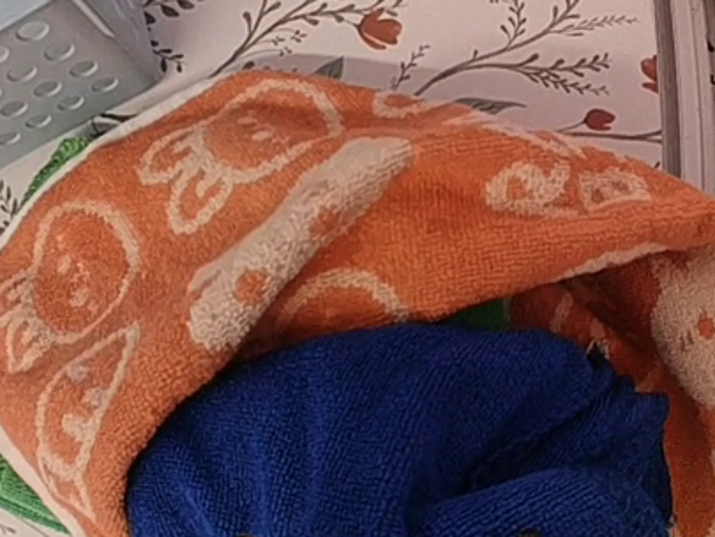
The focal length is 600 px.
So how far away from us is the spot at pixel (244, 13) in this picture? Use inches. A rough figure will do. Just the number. 8
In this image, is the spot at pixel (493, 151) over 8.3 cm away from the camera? Yes
